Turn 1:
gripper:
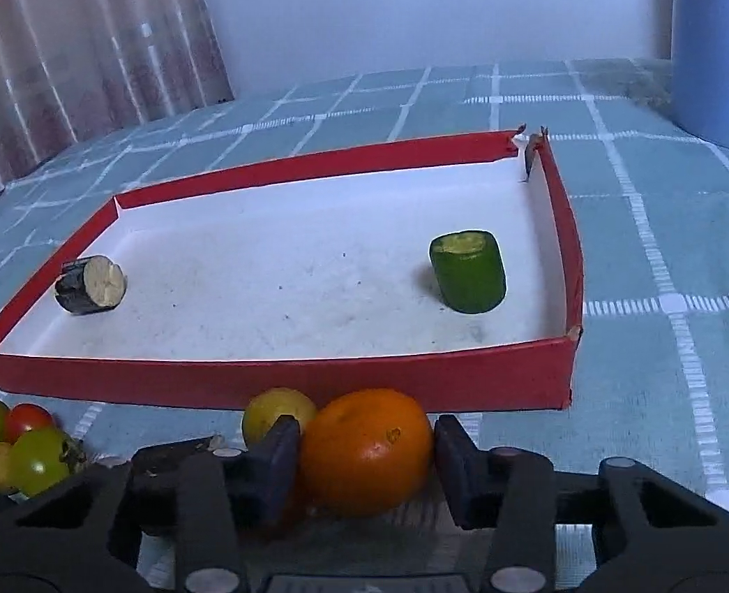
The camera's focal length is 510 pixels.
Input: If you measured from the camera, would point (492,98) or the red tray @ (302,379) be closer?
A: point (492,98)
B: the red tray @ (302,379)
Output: B
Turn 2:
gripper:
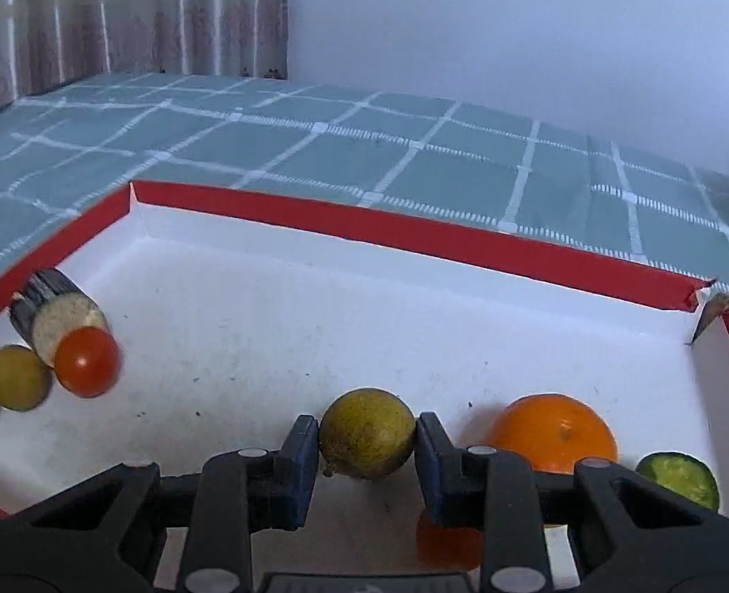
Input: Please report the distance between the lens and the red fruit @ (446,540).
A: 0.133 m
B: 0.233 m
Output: A
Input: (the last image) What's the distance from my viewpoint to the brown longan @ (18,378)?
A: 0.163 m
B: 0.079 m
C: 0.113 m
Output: A
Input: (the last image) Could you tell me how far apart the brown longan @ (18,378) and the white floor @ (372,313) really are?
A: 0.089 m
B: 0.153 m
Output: B
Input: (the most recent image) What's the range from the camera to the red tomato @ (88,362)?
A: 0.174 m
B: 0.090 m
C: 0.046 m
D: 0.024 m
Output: A
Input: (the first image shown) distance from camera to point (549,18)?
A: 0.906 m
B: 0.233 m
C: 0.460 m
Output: A
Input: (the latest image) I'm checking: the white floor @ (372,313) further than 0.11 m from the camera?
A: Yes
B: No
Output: A
